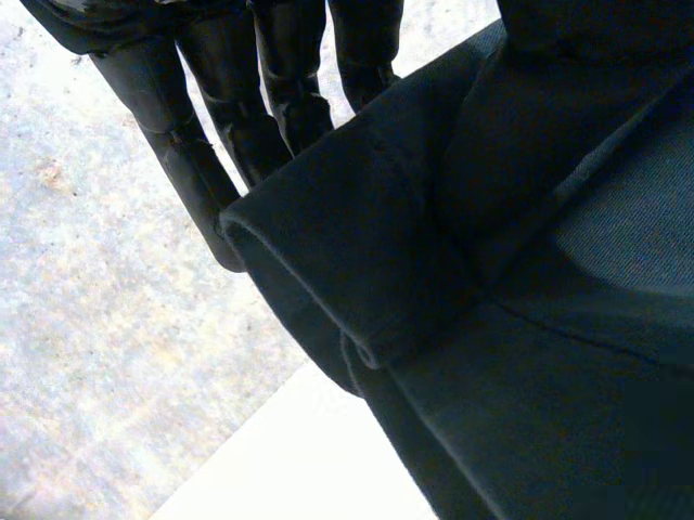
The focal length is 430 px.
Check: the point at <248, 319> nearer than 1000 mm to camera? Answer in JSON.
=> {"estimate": true}
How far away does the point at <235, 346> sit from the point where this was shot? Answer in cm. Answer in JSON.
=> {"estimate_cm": 60.4}
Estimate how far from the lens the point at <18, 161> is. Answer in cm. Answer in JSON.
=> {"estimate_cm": 49.4}
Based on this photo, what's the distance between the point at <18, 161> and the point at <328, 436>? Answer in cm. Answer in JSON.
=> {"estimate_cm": 47.6}
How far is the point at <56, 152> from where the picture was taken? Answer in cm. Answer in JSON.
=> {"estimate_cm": 50.7}
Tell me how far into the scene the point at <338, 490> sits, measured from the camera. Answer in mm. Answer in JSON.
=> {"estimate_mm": 380}
